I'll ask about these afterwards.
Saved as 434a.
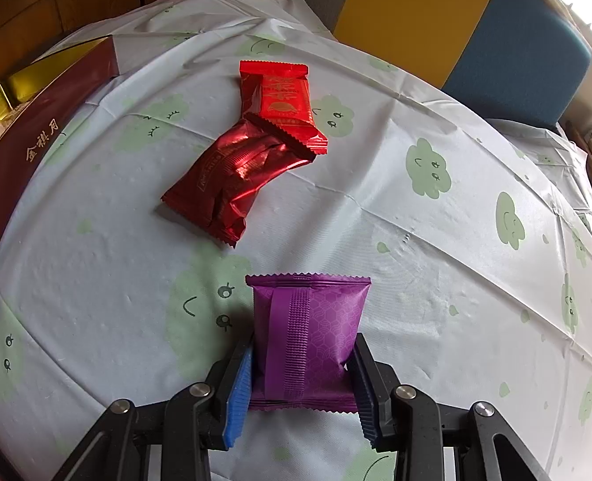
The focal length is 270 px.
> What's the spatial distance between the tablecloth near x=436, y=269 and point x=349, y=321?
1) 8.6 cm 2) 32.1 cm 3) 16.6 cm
1
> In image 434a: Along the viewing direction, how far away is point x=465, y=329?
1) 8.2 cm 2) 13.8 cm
2
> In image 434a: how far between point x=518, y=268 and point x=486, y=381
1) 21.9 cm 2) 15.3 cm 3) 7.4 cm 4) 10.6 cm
4
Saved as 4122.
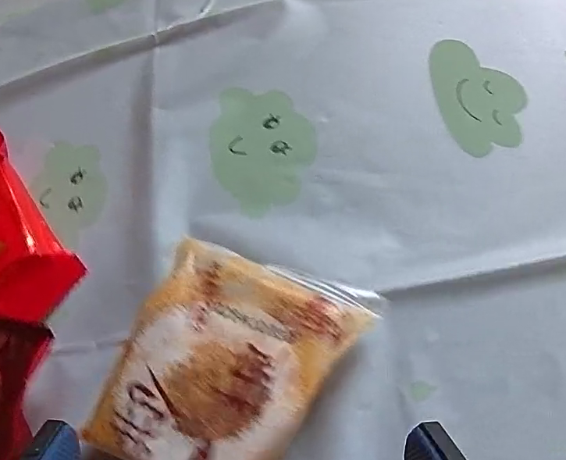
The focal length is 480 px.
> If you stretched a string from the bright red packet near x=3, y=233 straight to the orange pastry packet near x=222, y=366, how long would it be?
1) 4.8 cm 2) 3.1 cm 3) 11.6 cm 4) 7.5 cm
3
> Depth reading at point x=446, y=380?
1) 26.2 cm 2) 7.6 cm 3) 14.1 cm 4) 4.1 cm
3
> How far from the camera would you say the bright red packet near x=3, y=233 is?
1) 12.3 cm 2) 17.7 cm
2
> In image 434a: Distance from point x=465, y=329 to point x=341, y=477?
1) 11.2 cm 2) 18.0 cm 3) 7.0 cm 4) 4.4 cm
1
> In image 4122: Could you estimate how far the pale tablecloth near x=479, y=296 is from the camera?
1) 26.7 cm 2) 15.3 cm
2
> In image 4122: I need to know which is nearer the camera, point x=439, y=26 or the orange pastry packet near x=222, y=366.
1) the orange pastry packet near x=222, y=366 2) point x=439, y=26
1
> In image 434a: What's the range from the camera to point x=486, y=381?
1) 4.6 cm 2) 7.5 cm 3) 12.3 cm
3
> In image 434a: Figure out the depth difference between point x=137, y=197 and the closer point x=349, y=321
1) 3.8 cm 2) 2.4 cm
1
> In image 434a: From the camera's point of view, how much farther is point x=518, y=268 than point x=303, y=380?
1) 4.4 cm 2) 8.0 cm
2
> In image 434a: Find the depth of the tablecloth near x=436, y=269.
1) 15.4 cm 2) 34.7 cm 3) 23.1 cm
1
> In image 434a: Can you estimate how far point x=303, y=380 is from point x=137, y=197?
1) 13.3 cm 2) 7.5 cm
1
